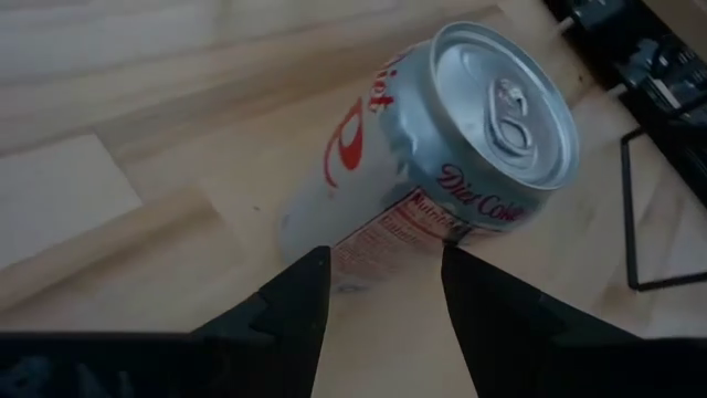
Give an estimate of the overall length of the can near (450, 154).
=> Approximately 13.0 cm.
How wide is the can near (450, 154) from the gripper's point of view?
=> Approximately 5.2 cm.
